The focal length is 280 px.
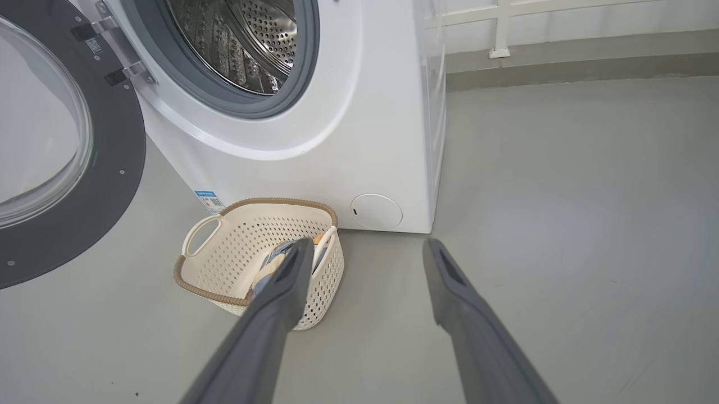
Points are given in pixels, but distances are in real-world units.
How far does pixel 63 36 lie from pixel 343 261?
0.56m

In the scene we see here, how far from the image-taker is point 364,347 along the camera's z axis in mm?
442

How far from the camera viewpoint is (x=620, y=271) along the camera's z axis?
1.420 feet

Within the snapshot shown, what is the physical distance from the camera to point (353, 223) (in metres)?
0.60

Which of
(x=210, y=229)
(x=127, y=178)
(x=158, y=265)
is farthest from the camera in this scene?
(x=158, y=265)

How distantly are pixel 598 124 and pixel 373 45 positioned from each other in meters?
0.72

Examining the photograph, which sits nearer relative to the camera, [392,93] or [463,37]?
[392,93]

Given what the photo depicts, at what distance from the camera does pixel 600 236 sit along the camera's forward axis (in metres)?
0.49

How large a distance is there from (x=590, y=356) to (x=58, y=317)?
1123 mm

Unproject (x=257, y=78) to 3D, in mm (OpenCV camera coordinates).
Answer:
(-206, -252, 568)

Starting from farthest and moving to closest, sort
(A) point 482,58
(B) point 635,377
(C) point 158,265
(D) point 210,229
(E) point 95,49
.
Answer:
(A) point 482,58, (C) point 158,265, (D) point 210,229, (E) point 95,49, (B) point 635,377

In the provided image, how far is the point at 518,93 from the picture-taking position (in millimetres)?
923

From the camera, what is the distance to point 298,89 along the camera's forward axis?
0.43 metres

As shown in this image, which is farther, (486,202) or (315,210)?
(486,202)

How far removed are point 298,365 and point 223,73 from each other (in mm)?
555

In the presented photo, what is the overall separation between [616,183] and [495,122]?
0.36 metres

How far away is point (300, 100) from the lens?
44.6 cm

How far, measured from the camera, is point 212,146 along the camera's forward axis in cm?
54.9

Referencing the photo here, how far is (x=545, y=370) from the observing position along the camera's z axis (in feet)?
1.19

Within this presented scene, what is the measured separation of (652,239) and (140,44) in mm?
932

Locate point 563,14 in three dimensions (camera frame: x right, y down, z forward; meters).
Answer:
(0.730, -0.666, 0.952)

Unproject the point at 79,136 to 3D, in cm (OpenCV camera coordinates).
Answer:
(-43.0, -10.2, 41.2)

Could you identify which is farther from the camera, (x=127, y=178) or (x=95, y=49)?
(x=127, y=178)
